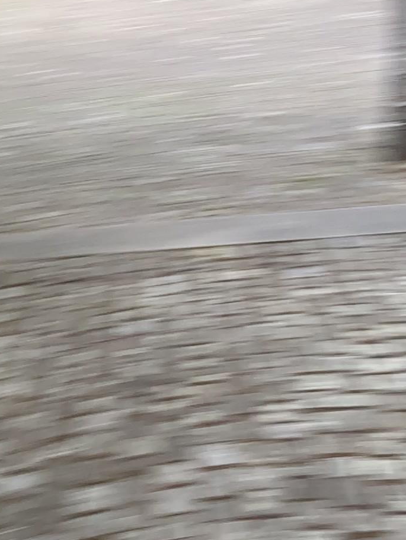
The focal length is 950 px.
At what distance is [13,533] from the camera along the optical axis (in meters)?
2.30

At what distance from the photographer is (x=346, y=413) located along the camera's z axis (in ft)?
8.89

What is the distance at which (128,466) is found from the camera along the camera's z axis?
2.54 m

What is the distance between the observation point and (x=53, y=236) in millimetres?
4260

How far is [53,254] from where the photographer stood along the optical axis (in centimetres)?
403

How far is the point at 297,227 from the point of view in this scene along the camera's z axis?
4.15 m

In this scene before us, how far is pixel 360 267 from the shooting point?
3662 mm

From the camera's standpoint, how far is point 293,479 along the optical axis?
2443 mm

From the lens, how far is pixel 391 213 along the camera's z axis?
13.8 ft
